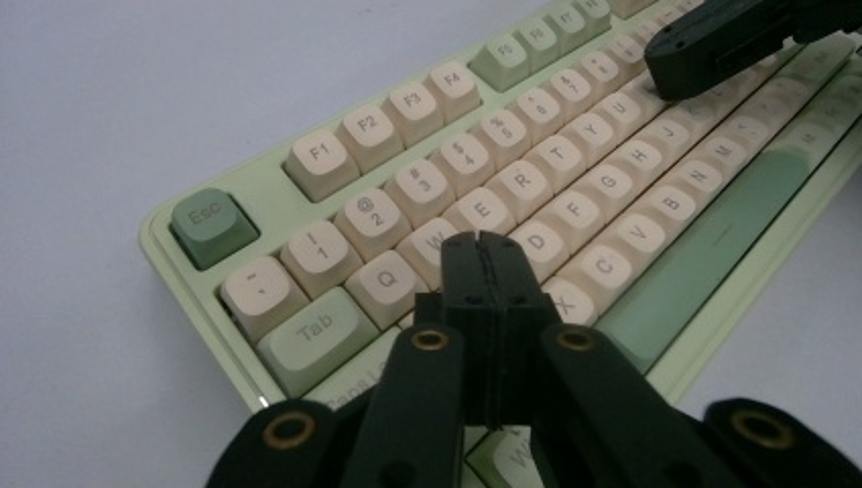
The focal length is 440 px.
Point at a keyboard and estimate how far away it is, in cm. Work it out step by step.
Position in the image: (657, 198)
Opposite edges: (152, 211), (829, 195)
Size in pixels = sqrt((829 - 152)^2 + (211 - 195)^2) = 677 px
Real size ≈ 23.5 cm
Distance from the camera = focal length * real size / size in pixels = 440 * 23.5 / 677 = 15.3 cm
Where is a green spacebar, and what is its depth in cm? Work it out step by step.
Position in the image: (651, 314)
Opposite edges: (685, 230), (729, 272)
Size in pixels = sqrt((729 - 685)^2 + (272 - 230)^2) = 61 px
Real size ≈ 1.8 cm
Distance from the camera = focal length * real size / size in pixels = 440 * 1.8 / 61 = 13.0 cm
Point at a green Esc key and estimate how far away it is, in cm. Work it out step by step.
Position in the image: (210, 224)
Opposite edges: (193, 195), (229, 254)
Size in pixels = sqrt((229 - 193)^2 + (254 - 195)^2) = 69 px
Real size ≈ 1.9 cm
Distance from the camera = focal length * real size / size in pixels = 440 * 1.9 / 69 = 12.1 cm
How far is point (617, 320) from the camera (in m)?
0.13
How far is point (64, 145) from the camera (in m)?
0.18
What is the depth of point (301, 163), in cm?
13.5
